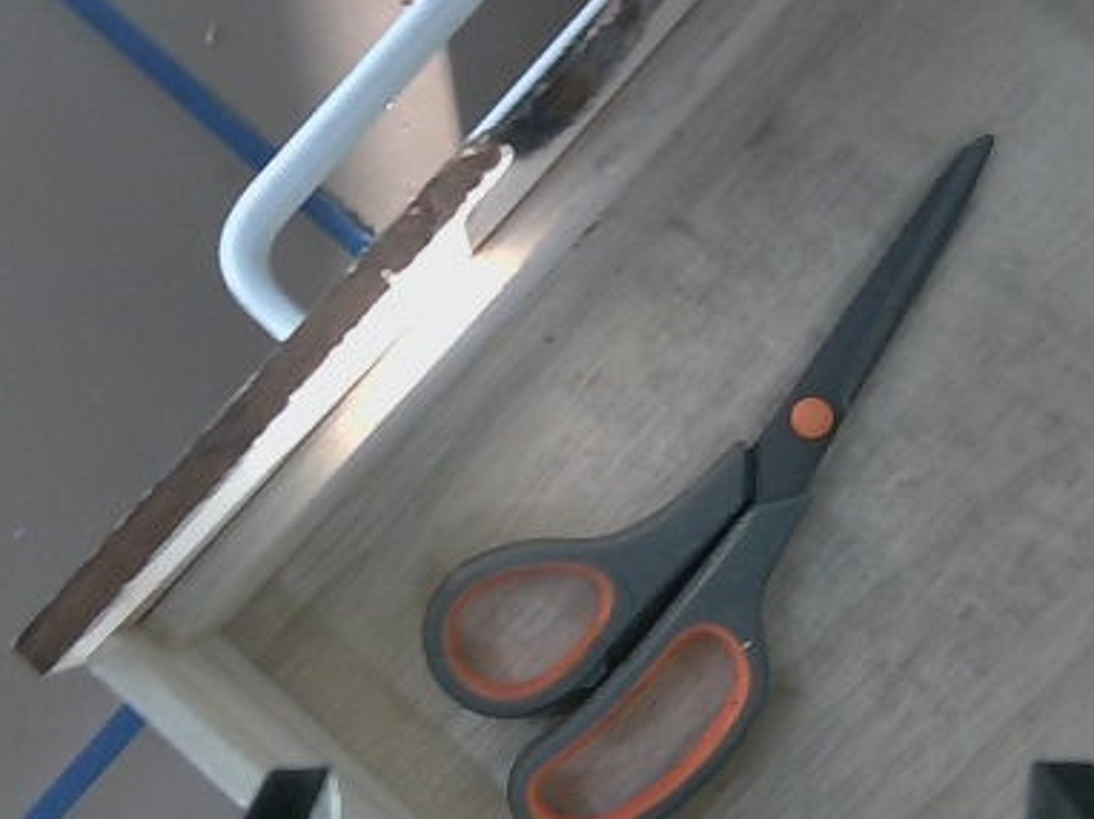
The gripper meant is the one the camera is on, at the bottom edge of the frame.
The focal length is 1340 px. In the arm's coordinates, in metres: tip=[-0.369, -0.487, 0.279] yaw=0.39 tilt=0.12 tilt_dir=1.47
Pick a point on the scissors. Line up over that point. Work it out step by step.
Scissors: at (631, 625)
Spot straight below the gripper: (612, 557)
Error right in the picture ~ 0.004 m
Error up in the picture ~ -0.017 m
Picture right, in the arm's axes = (cos(yaw), sin(yaw)) = (cos(0.39), sin(0.39)) = (0.925, 0.380)
Picture up, in the arm's axes = (-sin(yaw), cos(yaw)) = (-0.380, 0.925)
Move = error right * picture right + error up * picture up = 0.004 * (0.925, 0.380) + (-0.017) * (-0.380, 0.925) = (0.010, -0.014) m
Goal = tip + move = (-0.369, -0.487) + (0.010, -0.014) = (-0.359, -0.501) m
Distance to move = sqrt(0.010**2 + (-0.014)**2) = 0.017 m
Lined up to begin with (within 0.02 m)? 0.017 < 0.02, so yes
